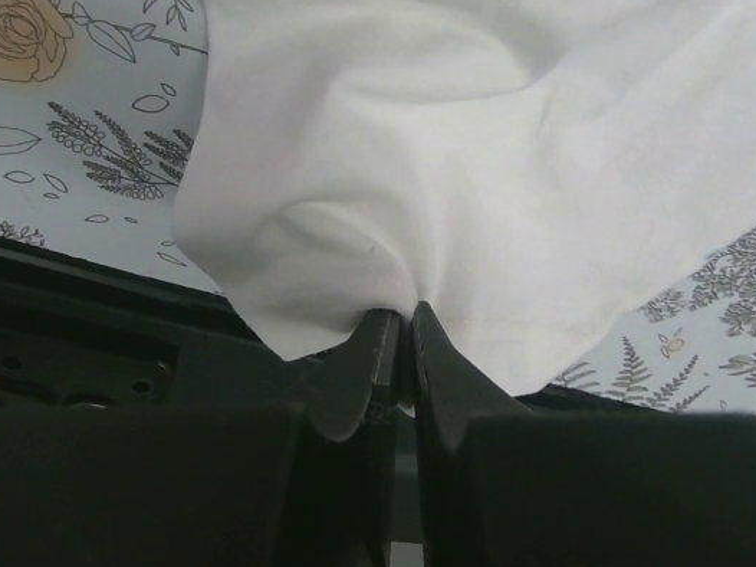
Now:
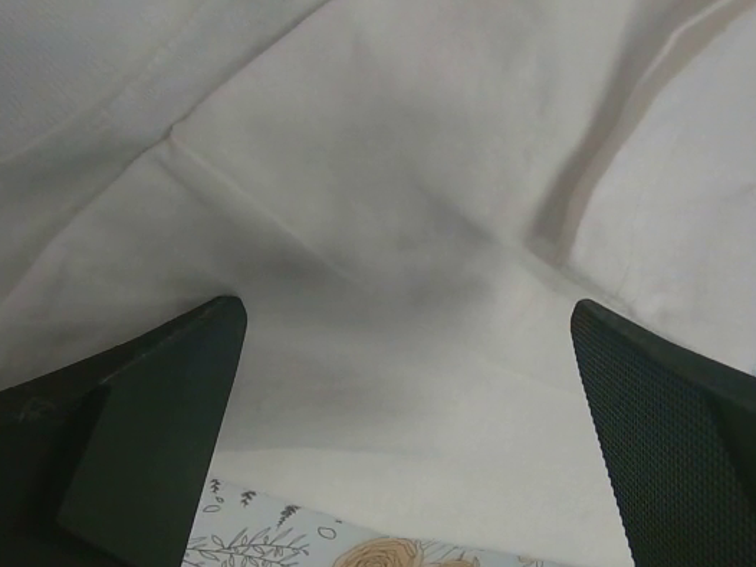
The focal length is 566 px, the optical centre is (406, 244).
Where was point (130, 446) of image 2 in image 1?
on the gripper
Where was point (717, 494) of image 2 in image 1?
on the gripper
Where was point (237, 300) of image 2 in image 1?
moved
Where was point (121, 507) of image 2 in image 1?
on the gripper
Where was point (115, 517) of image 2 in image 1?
on the gripper
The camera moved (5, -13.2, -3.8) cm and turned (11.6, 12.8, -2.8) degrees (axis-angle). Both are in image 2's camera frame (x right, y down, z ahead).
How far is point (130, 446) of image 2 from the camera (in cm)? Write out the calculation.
Match in image 1: it moves with the camera, so can't triangulate
Depth by eye ≈ 9.3 cm
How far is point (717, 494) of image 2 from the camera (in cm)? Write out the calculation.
Match in image 1: it moves with the camera, so can't triangulate
Depth by eye ≈ 8.0 cm
